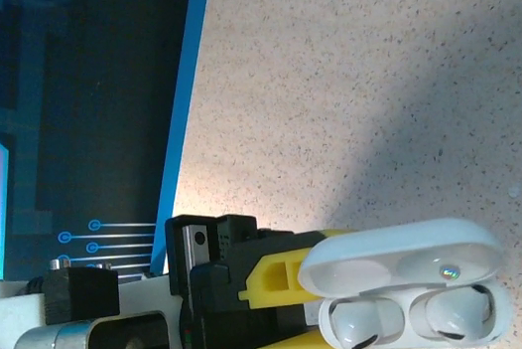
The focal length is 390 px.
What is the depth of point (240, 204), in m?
0.485
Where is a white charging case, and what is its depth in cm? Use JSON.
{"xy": [404, 263], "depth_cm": 11.1}
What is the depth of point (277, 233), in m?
0.200
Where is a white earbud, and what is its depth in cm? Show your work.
Position in the image: (362, 323)
Edges: (332, 327), (404, 322)
Apparent size = sqrt((404 - 332)^2 + (327 - 322)^2) = 72 px
Physical size: about 2.3 cm
Distance = focal length * physical size / apparent size = 390 * 2.3 / 72 = 12.5 cm
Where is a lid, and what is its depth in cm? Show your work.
Position in the image: (449, 252)
Edges: (301, 266), (500, 247)
Apparent size = sqrt((500 - 301)^2 + (266 - 247)^2) = 200 px
Physical size: about 5.6 cm
Distance = focal length * physical size / apparent size = 390 * 5.6 / 200 = 10.9 cm
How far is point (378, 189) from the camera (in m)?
0.349
